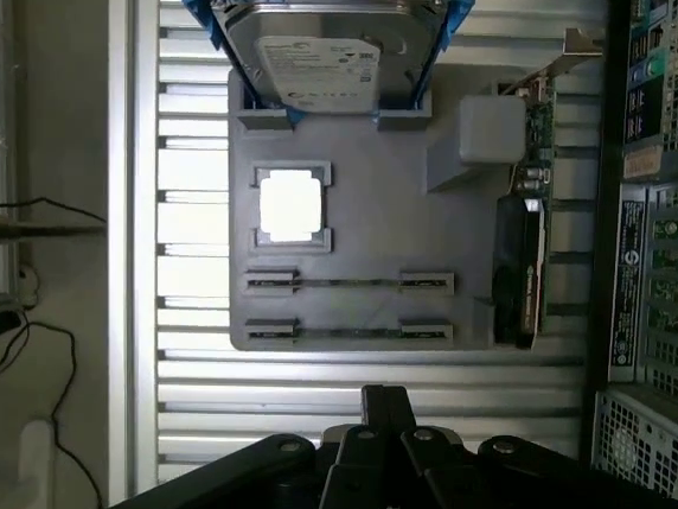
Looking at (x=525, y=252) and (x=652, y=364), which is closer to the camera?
(x=525, y=252)

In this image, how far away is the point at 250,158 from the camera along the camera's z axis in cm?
33.9

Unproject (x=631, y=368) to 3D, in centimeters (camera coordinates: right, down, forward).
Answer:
(21.0, 8.2, 32.8)

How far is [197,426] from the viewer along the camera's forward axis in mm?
359

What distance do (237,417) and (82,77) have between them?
117.8cm

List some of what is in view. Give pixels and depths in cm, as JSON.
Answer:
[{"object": "ram", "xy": [350, 332], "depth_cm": 34.2}, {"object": "expansion card", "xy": [518, 263], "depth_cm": 27.2}, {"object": "grey fixture", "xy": [362, 240], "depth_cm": 33.9}, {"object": "slatted worktop", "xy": [190, 382], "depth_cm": 35.8}, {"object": "processor", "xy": [290, 204], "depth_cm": 32.7}]

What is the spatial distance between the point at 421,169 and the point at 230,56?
15.4 centimetres

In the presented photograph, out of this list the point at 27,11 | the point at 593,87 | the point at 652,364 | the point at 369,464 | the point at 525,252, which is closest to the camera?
the point at 369,464

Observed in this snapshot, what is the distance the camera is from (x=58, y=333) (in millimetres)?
1258

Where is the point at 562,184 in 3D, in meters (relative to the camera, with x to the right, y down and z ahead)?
(0.167, -0.052, 0.343)

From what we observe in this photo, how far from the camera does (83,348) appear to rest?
49.38 inches

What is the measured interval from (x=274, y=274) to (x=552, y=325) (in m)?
0.212

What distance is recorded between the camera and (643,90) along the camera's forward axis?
0.997ft

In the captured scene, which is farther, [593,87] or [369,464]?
[593,87]

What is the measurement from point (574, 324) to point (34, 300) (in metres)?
1.347

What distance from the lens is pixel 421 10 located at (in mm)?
195

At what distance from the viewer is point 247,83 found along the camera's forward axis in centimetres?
28.2

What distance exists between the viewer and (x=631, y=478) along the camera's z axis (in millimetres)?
300
